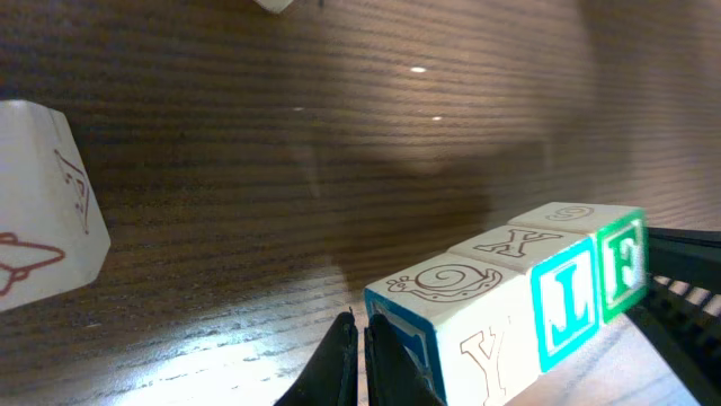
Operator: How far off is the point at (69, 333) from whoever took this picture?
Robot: 85 mm
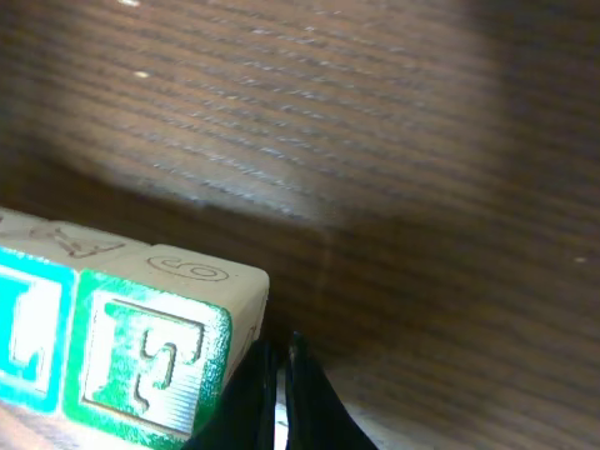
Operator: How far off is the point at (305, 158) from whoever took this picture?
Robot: 93 mm
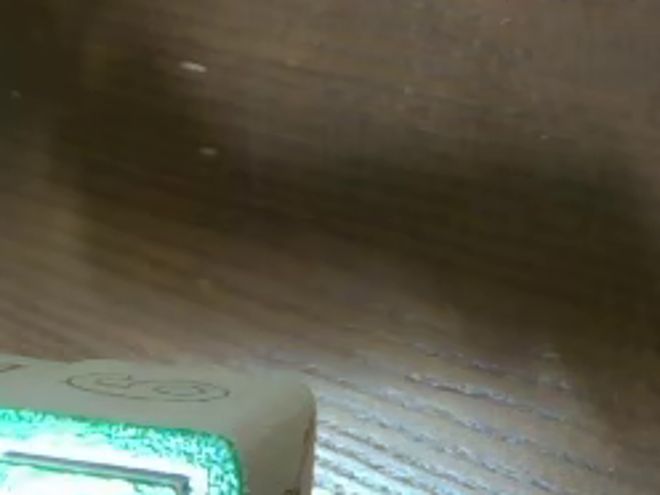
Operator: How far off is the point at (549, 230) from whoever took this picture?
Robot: 151 mm
